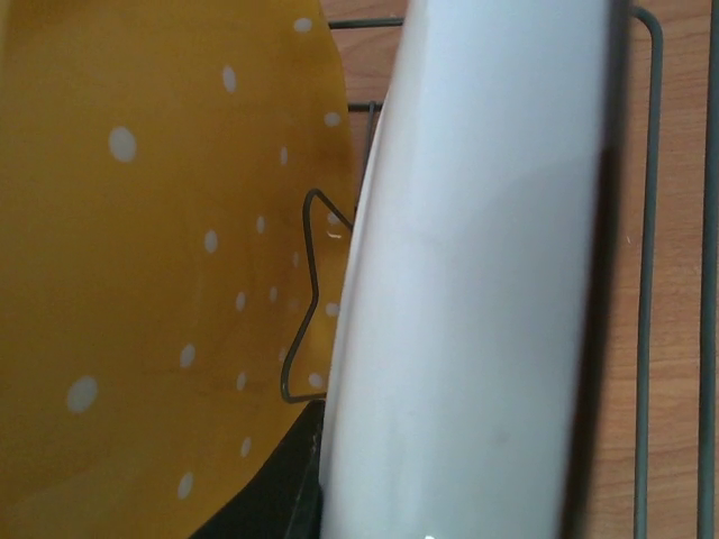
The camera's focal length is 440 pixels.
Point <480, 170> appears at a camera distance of 7 centimeters.
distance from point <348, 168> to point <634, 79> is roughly 15 centimeters
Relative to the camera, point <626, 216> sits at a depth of 21 centimeters.
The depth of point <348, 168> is 23 centimeters.
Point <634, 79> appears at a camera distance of 22 centimeters.
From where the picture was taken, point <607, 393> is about 20 centimeters away.
